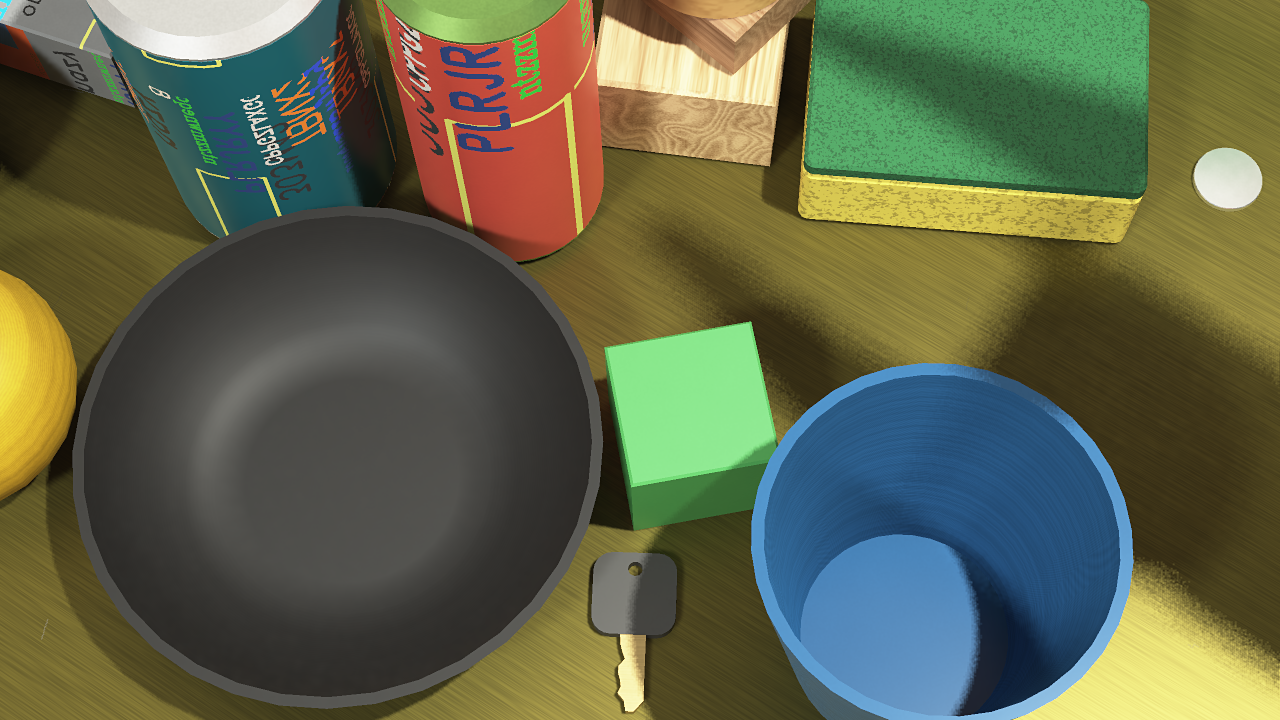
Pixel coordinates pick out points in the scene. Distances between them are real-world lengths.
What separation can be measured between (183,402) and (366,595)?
0.248 feet

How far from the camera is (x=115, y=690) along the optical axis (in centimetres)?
58.3

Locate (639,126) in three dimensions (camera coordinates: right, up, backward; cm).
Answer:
(0.0, 6.8, -62.4)

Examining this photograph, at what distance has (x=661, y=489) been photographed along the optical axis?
0.567 m

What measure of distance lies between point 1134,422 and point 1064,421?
0.342ft

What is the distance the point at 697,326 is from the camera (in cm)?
61.9

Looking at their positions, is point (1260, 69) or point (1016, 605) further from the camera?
point (1260, 69)

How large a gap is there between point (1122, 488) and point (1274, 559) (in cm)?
4.5

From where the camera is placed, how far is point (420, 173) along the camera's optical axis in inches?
23.74

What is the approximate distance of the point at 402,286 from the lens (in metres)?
0.608

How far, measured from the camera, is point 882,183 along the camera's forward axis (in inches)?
23.76

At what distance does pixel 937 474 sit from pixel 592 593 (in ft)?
0.329

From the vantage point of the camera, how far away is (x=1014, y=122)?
0.601 metres

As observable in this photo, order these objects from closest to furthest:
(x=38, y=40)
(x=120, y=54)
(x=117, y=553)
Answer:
(x=120, y=54) → (x=117, y=553) → (x=38, y=40)

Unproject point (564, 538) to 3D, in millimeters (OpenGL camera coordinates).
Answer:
(-20, -47, -567)

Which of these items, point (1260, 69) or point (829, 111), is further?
point (1260, 69)

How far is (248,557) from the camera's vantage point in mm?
591

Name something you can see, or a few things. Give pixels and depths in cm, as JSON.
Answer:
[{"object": "coin", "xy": [1227, 179], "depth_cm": 63.1}, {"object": "cube", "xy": [690, 423], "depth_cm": 56.6}]
